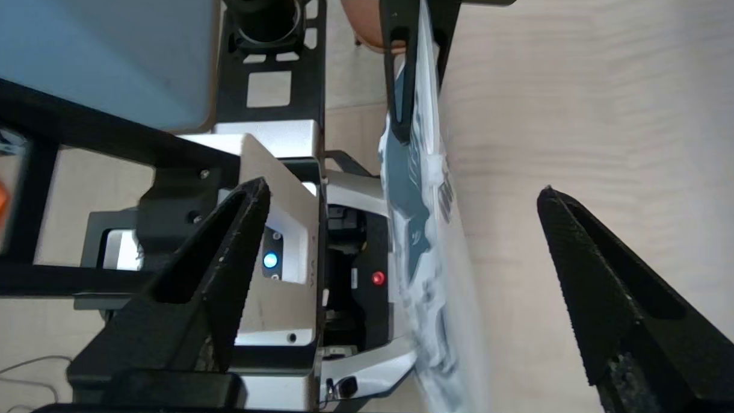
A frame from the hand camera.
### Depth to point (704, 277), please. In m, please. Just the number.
0.27

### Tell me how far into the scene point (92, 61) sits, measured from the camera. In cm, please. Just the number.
99

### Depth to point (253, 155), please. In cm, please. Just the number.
29

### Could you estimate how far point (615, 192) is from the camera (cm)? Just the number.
29

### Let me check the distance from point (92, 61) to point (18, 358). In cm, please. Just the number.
113

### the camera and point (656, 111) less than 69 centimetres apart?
yes

